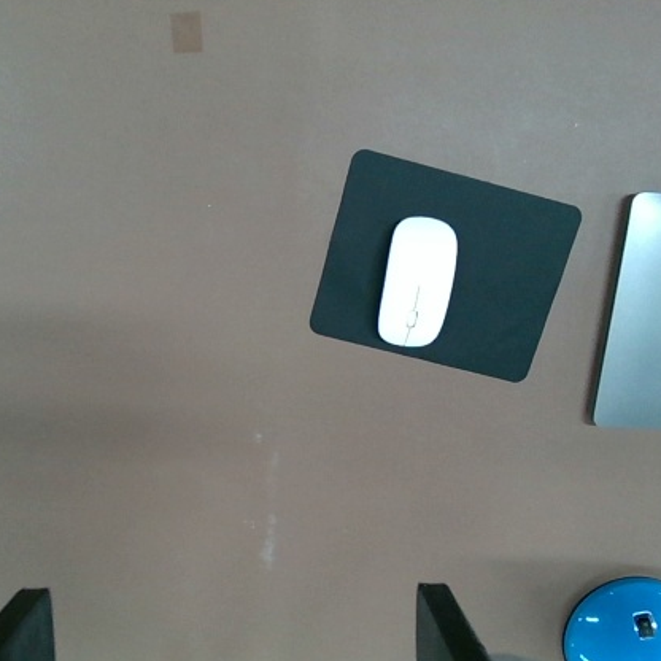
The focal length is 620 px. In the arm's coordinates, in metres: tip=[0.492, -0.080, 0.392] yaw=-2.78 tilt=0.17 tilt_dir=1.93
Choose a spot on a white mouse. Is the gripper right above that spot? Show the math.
White mouse: pixel (425, 247)
Spot straight below the gripper: (264, 319)
Offset right in the image ≈ 0.136 m
Offset up in the image ≈ 0.063 m
Image right, in the arm's axes = (cos(yaw), sin(yaw)) = (cos(-2.78), sin(-2.78)) = (-0.935, -0.354)
Image up, in the arm's axes = (-sin(yaw), cos(yaw)) = (0.354, -0.935)
Move = offset right × image right + offset up × image up = 0.136 × (-0.935, -0.354) + 0.063 × (0.354, -0.935) = (-0.105, -0.107) m
Goal = tip + move = (0.492, -0.080) + (-0.105, -0.107) = (0.387, -0.187) m
Length of the move = √((-0.105)² + (-0.107)²) = 0.150 m
Lined up (within 0.02 m)? 0.150 ≥ 0.02, so no
